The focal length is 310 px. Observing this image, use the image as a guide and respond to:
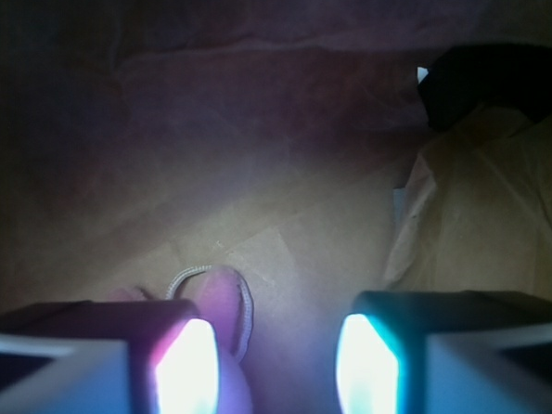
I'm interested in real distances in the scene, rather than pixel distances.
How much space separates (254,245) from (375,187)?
42 millimetres

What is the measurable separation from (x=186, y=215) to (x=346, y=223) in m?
0.048

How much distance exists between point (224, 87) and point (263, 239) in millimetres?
44

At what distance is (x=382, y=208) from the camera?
95 millimetres

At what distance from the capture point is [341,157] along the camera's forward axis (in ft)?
0.322

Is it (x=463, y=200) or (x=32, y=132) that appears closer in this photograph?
(x=32, y=132)

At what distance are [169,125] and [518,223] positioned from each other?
0.343 ft

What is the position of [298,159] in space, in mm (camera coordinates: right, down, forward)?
(7, -15, 96)

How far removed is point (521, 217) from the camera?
8.8 centimetres

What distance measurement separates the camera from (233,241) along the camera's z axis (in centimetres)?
9.2

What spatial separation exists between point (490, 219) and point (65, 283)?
12.7 cm

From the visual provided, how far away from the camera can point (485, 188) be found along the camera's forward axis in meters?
0.092

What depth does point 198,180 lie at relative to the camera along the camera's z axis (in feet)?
0.296

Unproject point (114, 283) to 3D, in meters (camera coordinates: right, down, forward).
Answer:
(-0.047, 0.022, 0.086)

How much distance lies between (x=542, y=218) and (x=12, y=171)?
147 mm

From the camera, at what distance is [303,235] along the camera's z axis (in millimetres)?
93

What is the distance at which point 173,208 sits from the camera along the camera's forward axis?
90mm

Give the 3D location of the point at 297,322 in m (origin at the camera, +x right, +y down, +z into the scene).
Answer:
(0.006, 0.032, 0.085)

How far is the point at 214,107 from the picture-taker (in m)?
0.083
